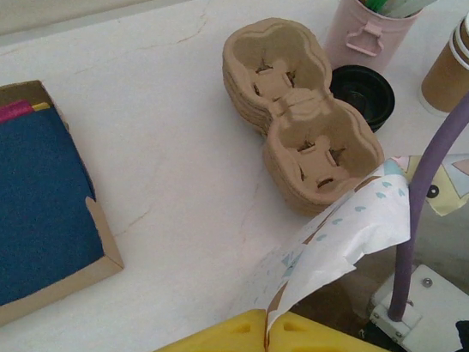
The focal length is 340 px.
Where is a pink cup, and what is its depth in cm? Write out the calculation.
Location: (364, 38)
Edges: (330, 29), (399, 46)
Size in the image = √((399 - 330)² + (46 - 29)²) = 71 px
Actual size ≈ 8.5 cm
Distance from the camera = focal length × actual size / size in the image = 340 × 8.5 / 71 = 40.7 cm
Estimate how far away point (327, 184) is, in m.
0.357
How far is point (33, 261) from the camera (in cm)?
31.6
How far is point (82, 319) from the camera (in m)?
0.318
